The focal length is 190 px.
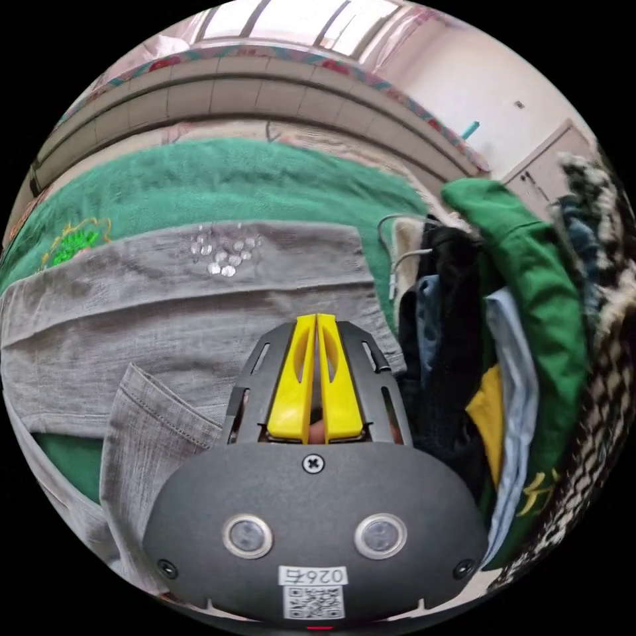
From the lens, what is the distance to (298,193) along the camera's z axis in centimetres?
38.4

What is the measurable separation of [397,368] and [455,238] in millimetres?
221

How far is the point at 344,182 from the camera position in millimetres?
453

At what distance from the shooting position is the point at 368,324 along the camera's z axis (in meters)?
0.323

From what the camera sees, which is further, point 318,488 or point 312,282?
point 312,282

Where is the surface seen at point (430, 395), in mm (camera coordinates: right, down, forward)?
(156, 102, 229)

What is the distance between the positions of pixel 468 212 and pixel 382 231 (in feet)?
0.896

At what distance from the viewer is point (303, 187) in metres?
0.395

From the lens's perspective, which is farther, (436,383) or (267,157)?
(267,157)

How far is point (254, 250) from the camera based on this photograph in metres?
0.293

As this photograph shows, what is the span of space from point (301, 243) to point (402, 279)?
22.0 cm

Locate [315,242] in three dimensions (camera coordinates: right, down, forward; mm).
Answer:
(-11, -154, 335)

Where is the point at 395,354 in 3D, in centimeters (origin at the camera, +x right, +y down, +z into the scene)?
(12.8, 5.3, 30.7)

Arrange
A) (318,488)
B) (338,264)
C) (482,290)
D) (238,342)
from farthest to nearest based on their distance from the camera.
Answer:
(338,264) > (238,342) > (482,290) > (318,488)

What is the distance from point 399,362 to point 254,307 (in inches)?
9.88

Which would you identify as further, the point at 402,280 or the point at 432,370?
the point at 402,280

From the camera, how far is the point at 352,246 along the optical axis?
14.26 inches

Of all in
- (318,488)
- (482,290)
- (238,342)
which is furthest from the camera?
(238,342)

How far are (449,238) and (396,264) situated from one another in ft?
0.526

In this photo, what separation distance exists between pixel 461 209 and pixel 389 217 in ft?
0.878

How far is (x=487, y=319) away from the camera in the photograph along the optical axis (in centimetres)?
16.6

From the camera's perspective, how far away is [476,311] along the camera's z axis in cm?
18.7

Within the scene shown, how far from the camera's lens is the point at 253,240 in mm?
299
